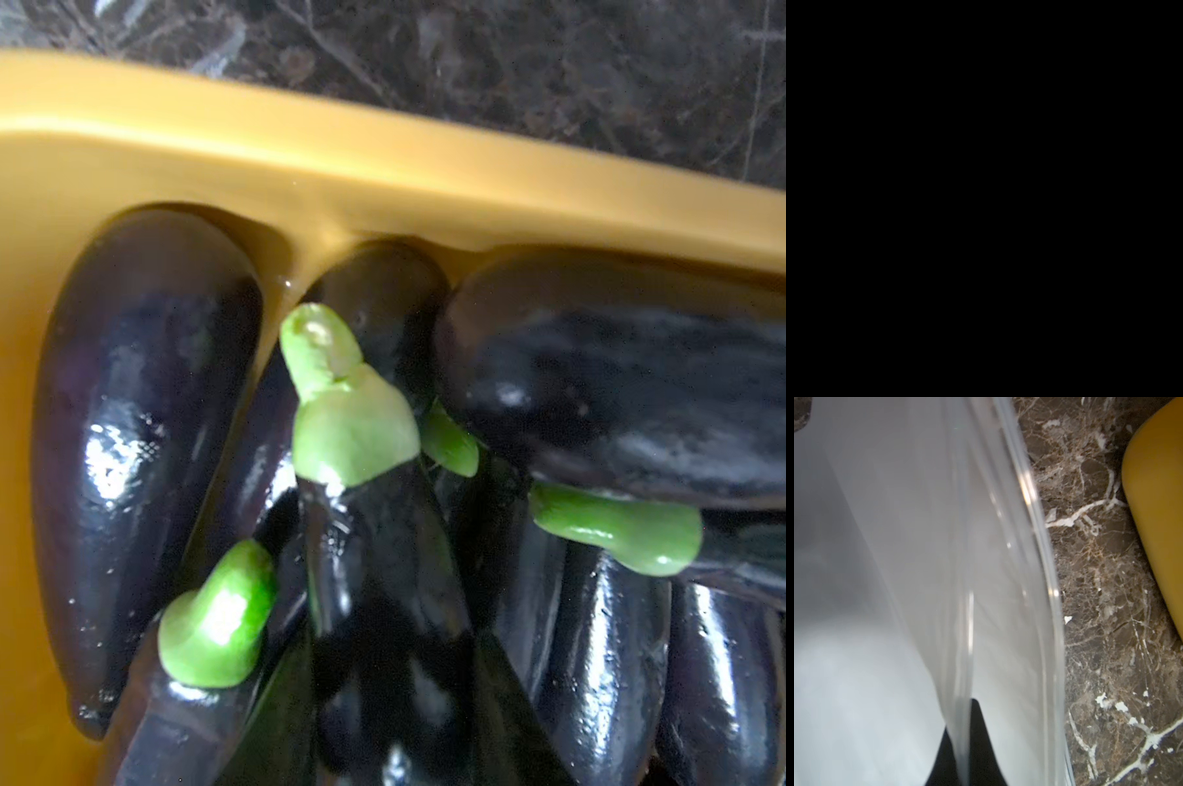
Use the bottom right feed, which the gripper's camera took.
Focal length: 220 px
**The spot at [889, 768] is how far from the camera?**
That's 16.1 centimetres.

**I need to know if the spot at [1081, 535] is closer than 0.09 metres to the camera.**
Nope

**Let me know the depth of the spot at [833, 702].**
It's about 14.5 centimetres away.

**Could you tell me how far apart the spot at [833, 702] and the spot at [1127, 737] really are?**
Somewhere around 26.5 centimetres.

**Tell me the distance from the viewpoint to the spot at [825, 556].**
It's 13.8 centimetres away.

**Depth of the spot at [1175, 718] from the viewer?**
I'd say 24.9 centimetres.

